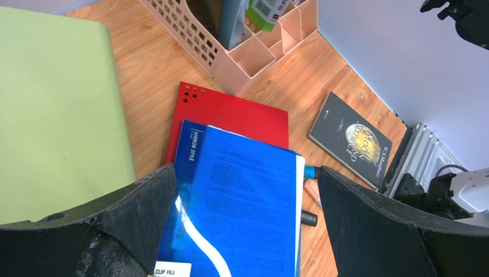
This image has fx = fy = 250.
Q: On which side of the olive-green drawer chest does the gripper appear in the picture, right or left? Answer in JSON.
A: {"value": "right"}
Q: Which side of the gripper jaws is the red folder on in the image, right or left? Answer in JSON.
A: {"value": "left"}
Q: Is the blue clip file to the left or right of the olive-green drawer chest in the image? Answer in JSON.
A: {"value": "right"}
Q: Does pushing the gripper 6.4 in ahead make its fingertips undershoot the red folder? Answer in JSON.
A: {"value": true}
